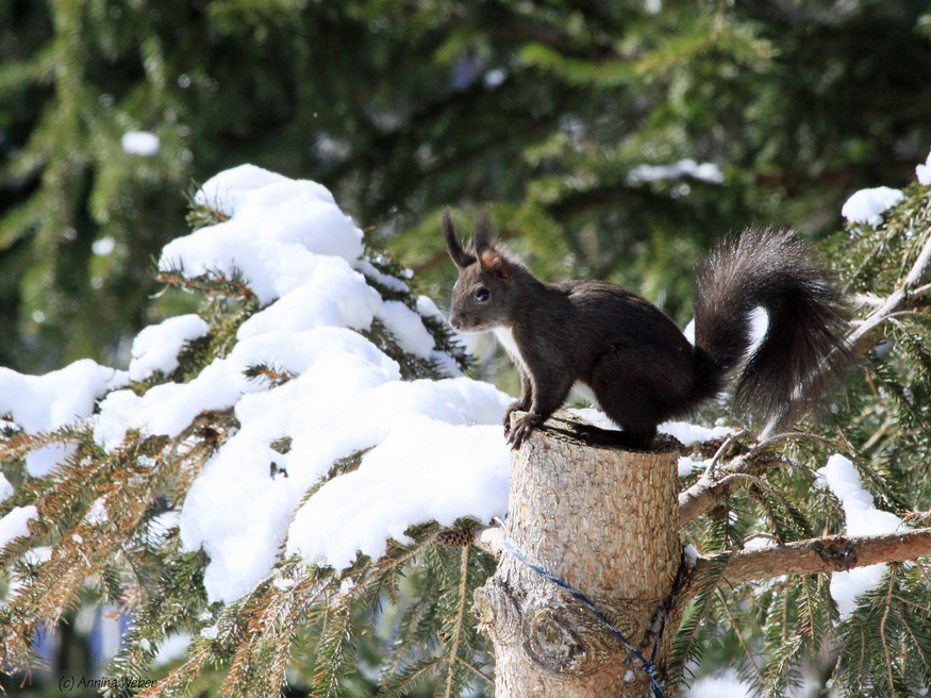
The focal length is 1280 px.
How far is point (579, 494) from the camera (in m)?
0.690
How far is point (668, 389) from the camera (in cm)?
76.9
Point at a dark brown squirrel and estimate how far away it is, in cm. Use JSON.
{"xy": [650, 341], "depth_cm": 77.6}
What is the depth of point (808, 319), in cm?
76.9
